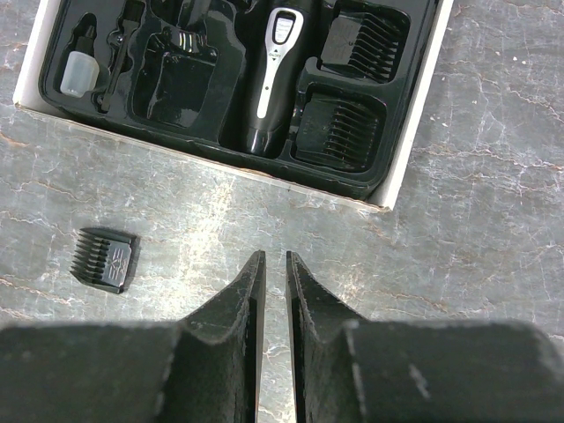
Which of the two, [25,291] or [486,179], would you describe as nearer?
[486,179]

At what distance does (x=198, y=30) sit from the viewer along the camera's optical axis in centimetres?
24.7

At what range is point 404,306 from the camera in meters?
0.268

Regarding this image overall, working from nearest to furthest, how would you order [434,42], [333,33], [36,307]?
1. [434,42]
2. [333,33]
3. [36,307]

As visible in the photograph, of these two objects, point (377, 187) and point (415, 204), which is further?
point (415, 204)

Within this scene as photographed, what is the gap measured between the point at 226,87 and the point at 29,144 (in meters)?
0.204

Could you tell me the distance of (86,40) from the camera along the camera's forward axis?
0.248m

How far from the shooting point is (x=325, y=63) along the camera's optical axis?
233mm

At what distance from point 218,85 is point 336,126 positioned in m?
0.085

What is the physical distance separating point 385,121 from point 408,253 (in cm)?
10.7

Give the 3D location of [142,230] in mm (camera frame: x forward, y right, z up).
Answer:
(293, -117, -15)

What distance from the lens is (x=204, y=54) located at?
25.2 cm

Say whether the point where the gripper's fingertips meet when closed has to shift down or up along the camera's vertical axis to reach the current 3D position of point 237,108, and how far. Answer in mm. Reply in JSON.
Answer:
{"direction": "up", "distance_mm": 93}

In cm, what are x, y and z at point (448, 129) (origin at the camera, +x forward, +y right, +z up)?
(26.9, 13.2, 6.5)

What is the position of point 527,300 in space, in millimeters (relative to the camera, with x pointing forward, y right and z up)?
(258, 187, -67)

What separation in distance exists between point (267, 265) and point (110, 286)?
132 millimetres

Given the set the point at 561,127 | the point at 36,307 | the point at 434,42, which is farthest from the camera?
the point at 36,307

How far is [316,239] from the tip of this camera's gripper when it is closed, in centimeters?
13.2

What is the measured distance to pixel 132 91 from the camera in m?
0.243

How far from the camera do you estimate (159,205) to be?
0.292 metres

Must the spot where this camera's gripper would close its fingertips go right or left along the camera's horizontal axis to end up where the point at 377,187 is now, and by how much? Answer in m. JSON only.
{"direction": "right", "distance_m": 0.065}

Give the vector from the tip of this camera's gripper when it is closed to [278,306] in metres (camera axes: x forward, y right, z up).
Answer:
(0.129, 0.000, -0.055)

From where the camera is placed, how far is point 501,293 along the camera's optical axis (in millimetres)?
260

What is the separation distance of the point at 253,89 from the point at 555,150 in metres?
0.233

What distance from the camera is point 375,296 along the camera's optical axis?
27.0 centimetres

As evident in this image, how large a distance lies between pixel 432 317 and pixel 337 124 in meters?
0.164

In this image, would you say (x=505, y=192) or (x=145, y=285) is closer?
(x=505, y=192)
